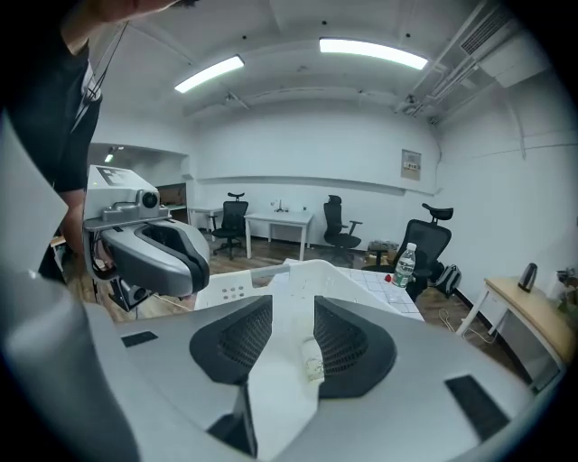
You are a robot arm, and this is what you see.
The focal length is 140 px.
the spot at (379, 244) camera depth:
2.4 m.
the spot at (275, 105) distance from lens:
2.2 m.
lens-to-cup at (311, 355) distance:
0.3 m.
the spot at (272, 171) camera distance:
2.7 m.
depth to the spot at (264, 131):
2.5 m.
